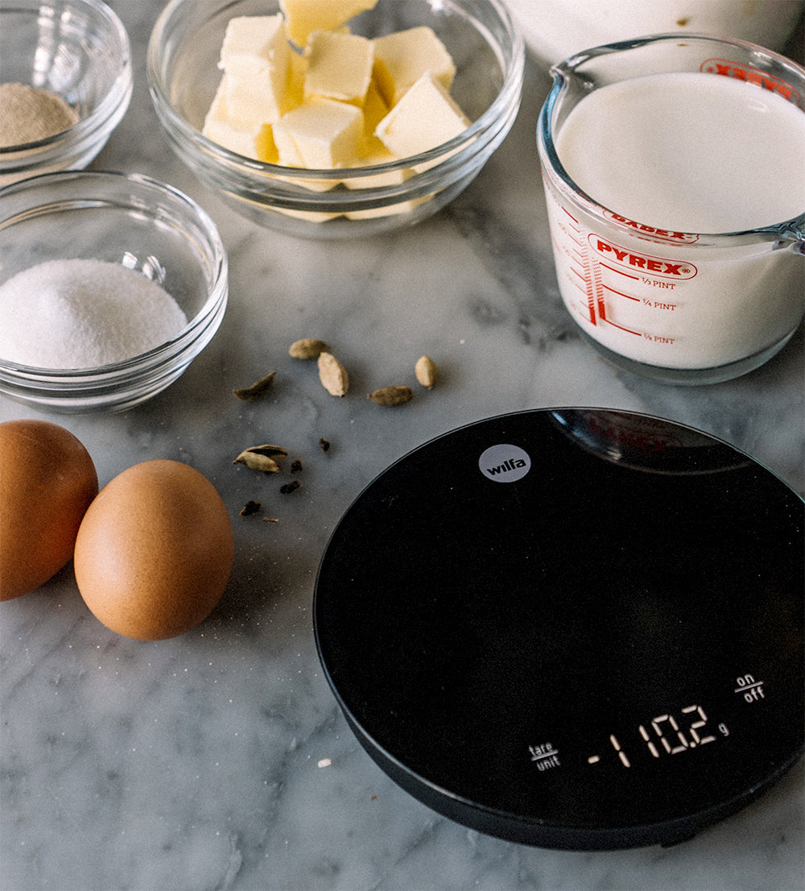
Tell which is farther away: the brown egg seen at (154, 551) or the cubed butter seen at (421, 119).
Answer:
The cubed butter.
If I drew a straight line from the butter cube seen at (257, 65) to the cubed butter seen at (421, 119), how long would it be? (Unit: millimetres) Spell it out.
Answer:
Fifty-seven millimetres.
The butter cube seen at (257, 65) — depth? (Unit: millimetres) Spell it out.
Answer:
Four hundred forty-three millimetres.
Measure the straight-line distance from the brown egg seen at (154, 551) to pixel (671, 681). (Unit: millimetres) Spell it out.
Answer:
One hundred forty-eight millimetres.
whats closer to the camera pixel (185, 684) or pixel (84, 26)
Answer:
Pixel (185, 684).
